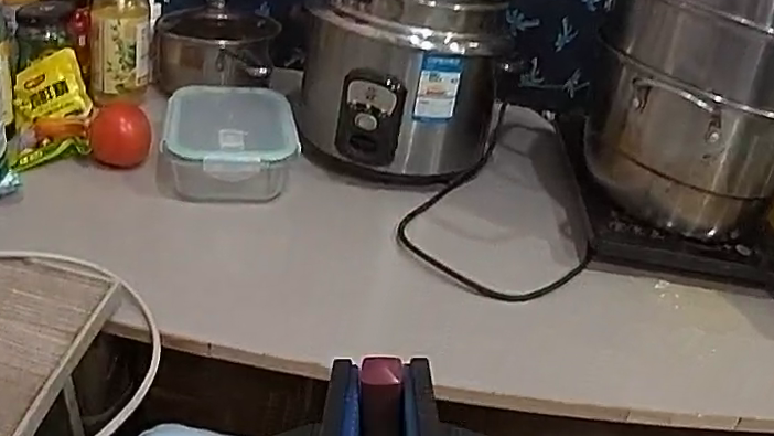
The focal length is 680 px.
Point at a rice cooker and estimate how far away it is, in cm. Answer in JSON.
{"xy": [406, 20], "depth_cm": 72.3}
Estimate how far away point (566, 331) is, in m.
0.62
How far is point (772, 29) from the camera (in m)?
0.58
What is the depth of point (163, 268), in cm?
61.2
